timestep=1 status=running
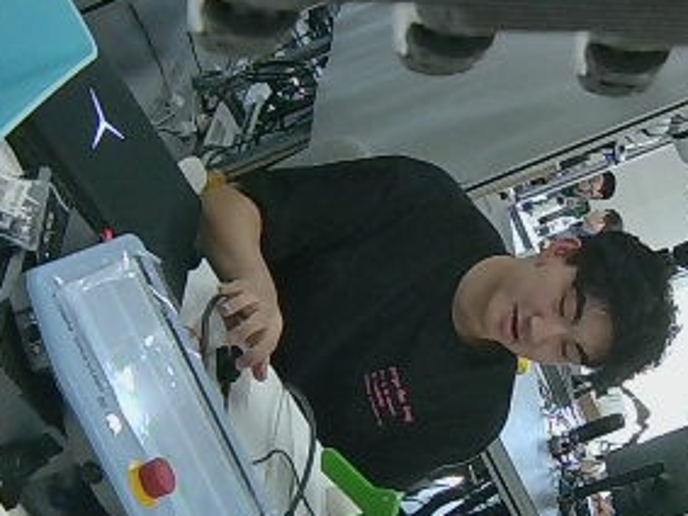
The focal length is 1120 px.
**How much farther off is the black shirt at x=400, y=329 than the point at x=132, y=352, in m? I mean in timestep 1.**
0.67

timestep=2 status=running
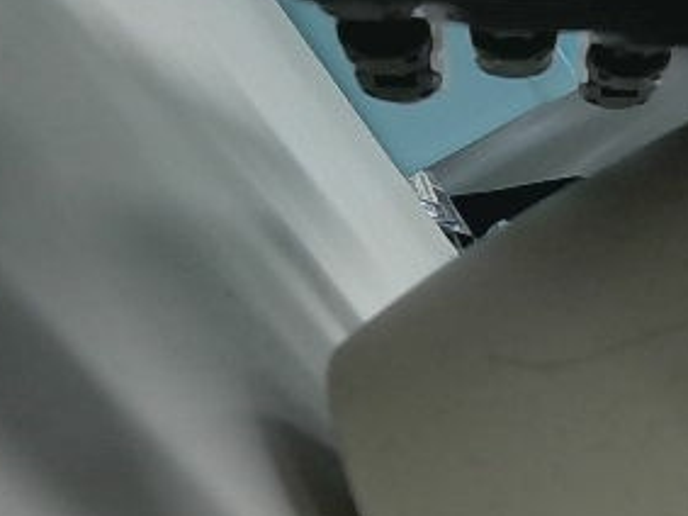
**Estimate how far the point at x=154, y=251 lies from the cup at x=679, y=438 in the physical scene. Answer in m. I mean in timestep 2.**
0.08

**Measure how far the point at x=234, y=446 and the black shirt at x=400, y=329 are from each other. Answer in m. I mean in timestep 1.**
0.59

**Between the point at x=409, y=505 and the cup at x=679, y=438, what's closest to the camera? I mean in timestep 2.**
cup at x=679, y=438

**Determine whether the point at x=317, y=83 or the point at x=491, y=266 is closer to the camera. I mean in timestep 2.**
point at x=491, y=266

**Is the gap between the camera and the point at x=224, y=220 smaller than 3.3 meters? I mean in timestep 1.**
yes

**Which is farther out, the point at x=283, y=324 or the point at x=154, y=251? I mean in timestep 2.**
point at x=283, y=324

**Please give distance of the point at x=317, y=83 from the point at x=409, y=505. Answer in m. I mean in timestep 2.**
0.31

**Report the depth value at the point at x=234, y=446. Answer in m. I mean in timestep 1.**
1.04

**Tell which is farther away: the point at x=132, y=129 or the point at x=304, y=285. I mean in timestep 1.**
point at x=304, y=285

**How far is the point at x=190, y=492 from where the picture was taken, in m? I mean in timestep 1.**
0.92

